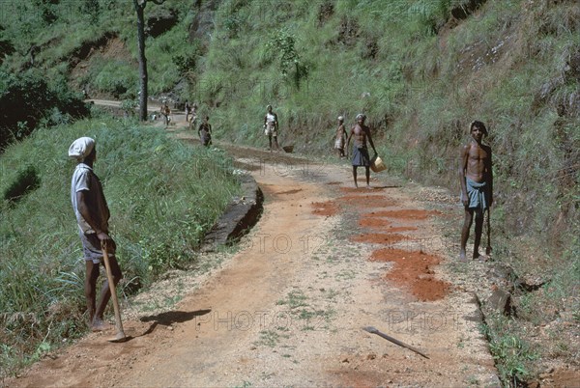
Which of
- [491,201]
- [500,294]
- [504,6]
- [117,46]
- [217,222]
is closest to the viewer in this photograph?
[500,294]

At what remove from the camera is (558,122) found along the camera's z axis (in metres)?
9.74

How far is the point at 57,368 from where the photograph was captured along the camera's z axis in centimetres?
529

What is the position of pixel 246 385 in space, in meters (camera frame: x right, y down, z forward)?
(-0.32, 1.44, 4.77)

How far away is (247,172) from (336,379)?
464 inches

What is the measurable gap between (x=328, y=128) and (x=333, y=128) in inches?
13.4

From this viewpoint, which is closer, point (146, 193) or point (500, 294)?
point (500, 294)

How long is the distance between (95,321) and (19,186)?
1319 cm

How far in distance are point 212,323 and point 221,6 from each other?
2903 centimetres

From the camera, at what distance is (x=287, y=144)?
71.2 feet

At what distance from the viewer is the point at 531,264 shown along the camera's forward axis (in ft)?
26.8

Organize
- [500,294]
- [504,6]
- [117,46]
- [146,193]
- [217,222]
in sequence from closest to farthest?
[500,294]
[217,222]
[146,193]
[504,6]
[117,46]

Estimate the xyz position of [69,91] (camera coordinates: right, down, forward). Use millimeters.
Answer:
(-9408, -4385, 26984)

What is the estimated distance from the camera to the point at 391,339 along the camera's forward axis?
550 cm

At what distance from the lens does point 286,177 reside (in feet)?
52.4

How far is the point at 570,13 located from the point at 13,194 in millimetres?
14876

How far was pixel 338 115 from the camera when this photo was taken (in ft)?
64.6

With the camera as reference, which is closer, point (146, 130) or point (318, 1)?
point (146, 130)

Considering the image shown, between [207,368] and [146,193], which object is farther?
[146,193]

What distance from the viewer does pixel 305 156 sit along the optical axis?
65.7 ft

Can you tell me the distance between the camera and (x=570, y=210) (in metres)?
8.36

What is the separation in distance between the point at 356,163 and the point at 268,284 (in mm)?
6419

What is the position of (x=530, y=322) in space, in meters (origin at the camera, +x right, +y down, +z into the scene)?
(2.37, 1.27, 6.25)
